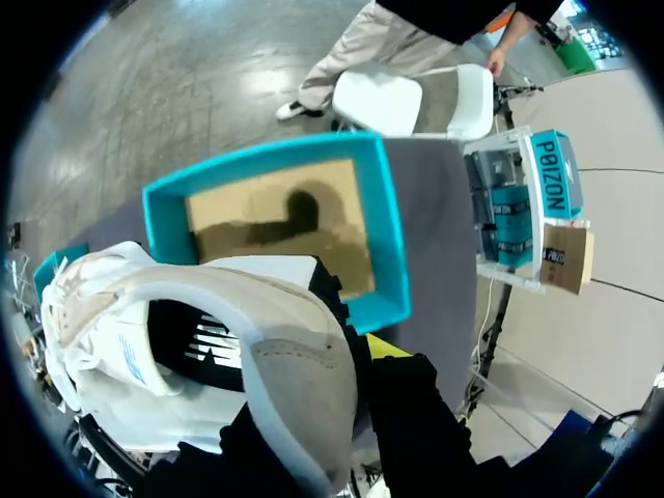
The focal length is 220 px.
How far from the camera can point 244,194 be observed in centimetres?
37.5

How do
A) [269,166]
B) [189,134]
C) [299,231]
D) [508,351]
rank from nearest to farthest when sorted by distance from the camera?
1. [269,166]
2. [299,231]
3. [189,134]
4. [508,351]

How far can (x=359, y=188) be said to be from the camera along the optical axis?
0.42 meters

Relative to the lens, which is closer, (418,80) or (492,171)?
(492,171)

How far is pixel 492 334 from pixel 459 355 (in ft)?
5.42

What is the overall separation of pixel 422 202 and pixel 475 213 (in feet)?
3.06

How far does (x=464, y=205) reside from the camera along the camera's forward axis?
1.660ft

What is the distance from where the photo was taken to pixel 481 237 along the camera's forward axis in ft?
3.84

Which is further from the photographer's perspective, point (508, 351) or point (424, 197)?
point (508, 351)

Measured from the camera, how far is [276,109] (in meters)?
1.00

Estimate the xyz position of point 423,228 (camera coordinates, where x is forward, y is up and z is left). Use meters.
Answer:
(0.483, 0.061, -0.180)

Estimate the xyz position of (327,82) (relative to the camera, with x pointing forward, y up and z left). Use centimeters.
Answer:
(85.2, 87.7, 9.6)

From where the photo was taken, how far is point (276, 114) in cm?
100.3

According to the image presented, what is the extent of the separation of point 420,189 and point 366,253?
198 millimetres

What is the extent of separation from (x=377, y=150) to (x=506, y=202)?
1046 mm

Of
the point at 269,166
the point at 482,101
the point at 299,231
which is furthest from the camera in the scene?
the point at 482,101

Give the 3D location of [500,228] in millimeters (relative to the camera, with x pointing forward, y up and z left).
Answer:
(1017, 151, -882)

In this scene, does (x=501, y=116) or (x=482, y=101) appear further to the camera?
(x=501, y=116)

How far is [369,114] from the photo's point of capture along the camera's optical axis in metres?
0.77

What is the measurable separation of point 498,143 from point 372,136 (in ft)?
3.25

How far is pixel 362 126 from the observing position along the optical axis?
787 millimetres

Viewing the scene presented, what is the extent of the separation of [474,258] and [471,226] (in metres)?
0.09

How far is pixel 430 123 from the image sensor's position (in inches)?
49.20
